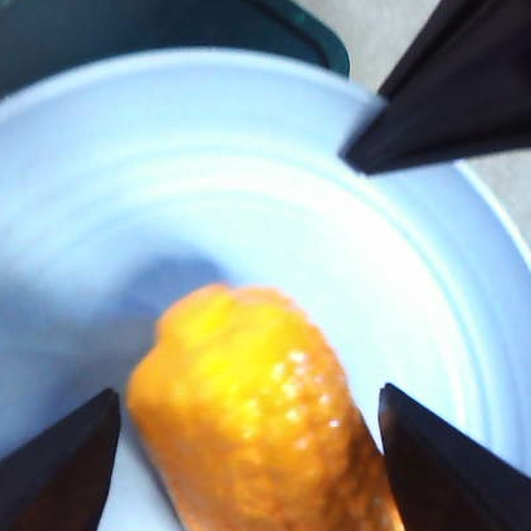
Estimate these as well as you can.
(1) gap between jaw tips and the corn? Answer in a sentence.
Solution: The gap is 0.6 in.
